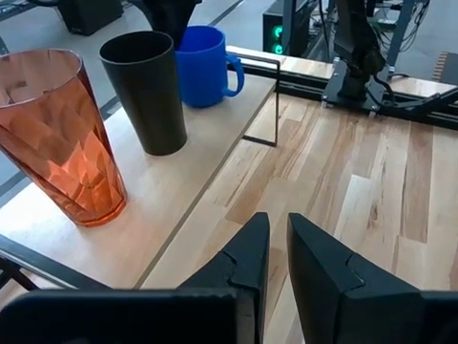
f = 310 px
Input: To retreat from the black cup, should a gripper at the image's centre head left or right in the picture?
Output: right
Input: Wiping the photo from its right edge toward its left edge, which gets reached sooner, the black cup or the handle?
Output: the handle
